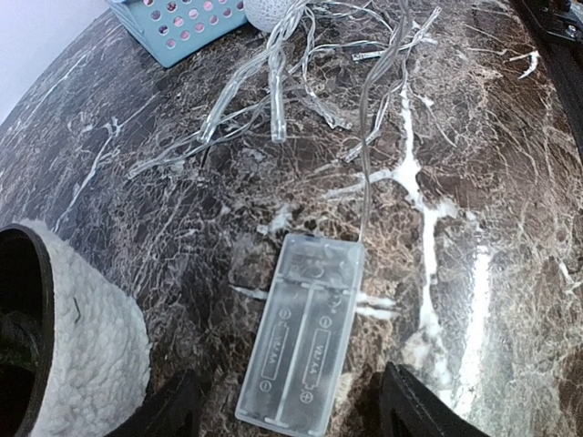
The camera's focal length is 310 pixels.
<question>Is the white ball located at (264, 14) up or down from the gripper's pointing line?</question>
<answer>up</answer>
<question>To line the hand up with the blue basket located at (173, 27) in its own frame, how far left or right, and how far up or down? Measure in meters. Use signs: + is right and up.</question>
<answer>-0.097, 0.146</answer>
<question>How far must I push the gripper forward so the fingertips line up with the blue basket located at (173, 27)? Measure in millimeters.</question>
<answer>202</answer>
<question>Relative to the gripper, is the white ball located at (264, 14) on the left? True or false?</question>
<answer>True</answer>
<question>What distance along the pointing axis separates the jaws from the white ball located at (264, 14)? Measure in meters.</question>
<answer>0.186</answer>
